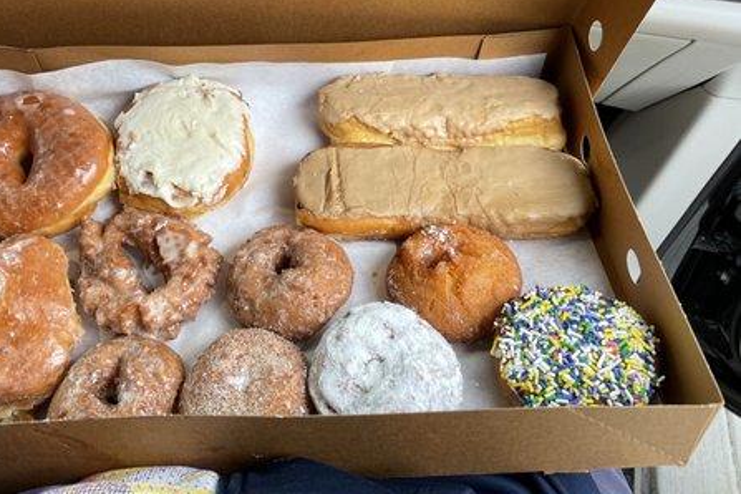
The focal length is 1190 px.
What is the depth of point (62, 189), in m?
0.635
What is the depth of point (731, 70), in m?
0.656
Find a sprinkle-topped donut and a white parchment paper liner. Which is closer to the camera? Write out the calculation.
Sprinkle-topped donut: at (576, 348), depth ~ 57.0 cm
White parchment paper liner: at (274, 189), depth ~ 67.2 cm
Comparison: 57.0 < 67.2
Closer: sprinkle-topped donut
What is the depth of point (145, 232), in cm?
63.7
